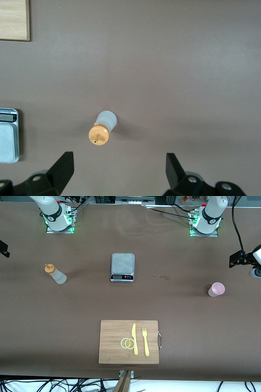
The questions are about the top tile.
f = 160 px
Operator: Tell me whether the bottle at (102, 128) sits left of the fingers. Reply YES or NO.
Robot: YES
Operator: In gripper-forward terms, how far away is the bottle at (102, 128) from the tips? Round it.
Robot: roughly 0.24 meters
